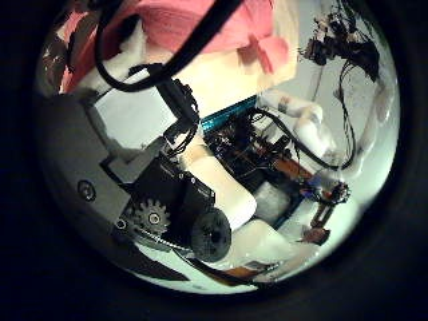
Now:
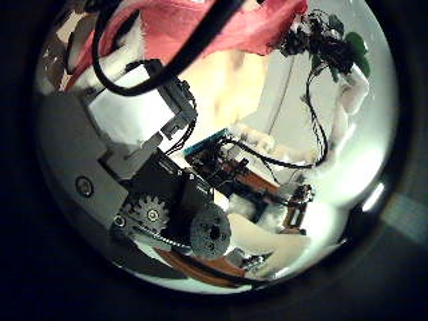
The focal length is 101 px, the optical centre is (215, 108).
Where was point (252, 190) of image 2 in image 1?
[288, 179]
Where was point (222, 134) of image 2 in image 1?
[253, 104]
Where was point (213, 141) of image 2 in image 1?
[241, 113]
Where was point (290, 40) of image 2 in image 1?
moved
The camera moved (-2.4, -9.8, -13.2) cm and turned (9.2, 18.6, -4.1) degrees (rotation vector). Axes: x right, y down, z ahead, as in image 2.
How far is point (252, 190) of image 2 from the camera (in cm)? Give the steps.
In image 1: (288, 179)
Lens distortion: too large to triangulate
Depth: about 62.6 cm
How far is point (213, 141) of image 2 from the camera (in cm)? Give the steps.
In image 1: (241, 113)
Lens distortion: small
Without the rotation = (241, 113) rotated by (-9.2, -18.6, 4.1) degrees = (207, 130)
Shift in y = 130 - 141 = -11 px
Pixels from centre = 130 - 108 = 22 px
Depth = (focal length * move down - pixels from centre * move ahead) / shift = (101 * (-9.8) - 22 * (-13.2)) / (-11) = (-989.8 - (-290.4)) / (-11) = -699.4 / (-11) = 63.6 cm
